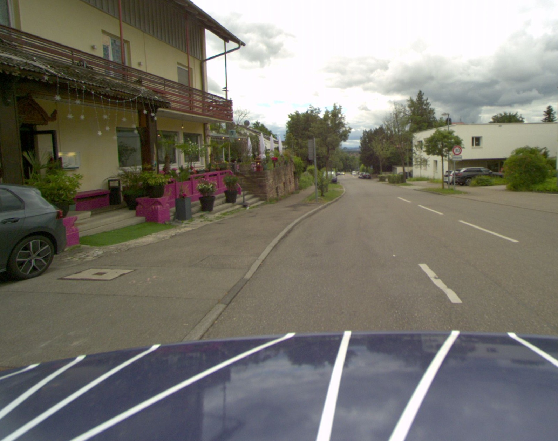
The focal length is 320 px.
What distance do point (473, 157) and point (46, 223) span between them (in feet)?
141

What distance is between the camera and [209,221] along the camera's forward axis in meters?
12.0

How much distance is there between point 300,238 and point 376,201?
11.9 m

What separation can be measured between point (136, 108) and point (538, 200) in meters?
18.9

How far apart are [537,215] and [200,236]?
1220cm

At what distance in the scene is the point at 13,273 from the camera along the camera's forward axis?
554 centimetres

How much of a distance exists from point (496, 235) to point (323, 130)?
1376 centimetres

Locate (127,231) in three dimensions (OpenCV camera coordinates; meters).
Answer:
(-3.93, 0.20, 9.94)

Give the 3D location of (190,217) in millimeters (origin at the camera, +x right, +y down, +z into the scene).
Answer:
(-2751, -190, 11613)

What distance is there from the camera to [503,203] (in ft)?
48.4

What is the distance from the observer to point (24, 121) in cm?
835

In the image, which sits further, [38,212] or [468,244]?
[468,244]

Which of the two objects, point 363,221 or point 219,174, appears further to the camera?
point 219,174

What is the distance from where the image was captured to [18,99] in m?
7.64

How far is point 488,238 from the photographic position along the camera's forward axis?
748 cm

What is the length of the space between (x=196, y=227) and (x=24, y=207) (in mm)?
5338

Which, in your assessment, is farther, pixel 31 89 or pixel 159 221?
pixel 159 221

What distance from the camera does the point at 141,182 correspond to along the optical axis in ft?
33.6

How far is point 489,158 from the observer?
120 feet

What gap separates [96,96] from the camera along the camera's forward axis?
8.41 m

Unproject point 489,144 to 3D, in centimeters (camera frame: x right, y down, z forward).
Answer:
(2750, -963, 3612)

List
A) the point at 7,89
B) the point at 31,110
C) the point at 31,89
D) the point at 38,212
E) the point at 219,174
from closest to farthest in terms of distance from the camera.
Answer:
the point at 38,212, the point at 7,89, the point at 31,89, the point at 31,110, the point at 219,174

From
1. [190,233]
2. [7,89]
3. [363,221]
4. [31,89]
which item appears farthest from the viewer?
[363,221]
